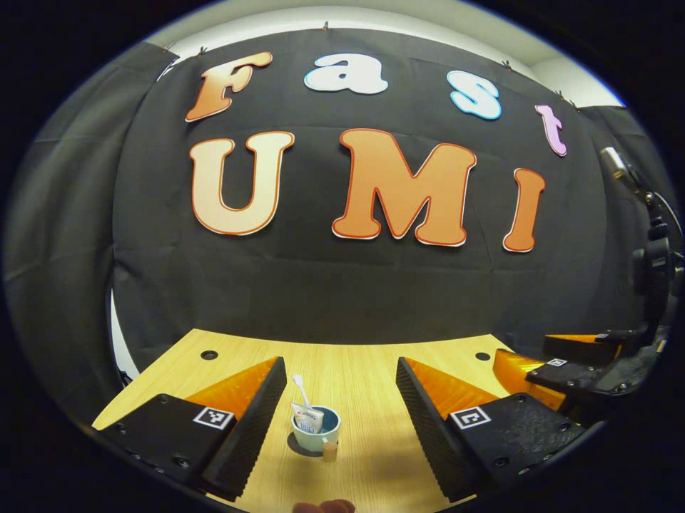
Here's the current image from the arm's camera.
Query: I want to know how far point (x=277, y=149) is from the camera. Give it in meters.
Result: ~0.56 m
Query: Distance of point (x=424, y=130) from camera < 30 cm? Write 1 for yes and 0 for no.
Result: 0
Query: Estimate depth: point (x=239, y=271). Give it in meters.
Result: ~0.65 m
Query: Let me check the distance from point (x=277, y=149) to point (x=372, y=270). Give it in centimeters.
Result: ~48 cm
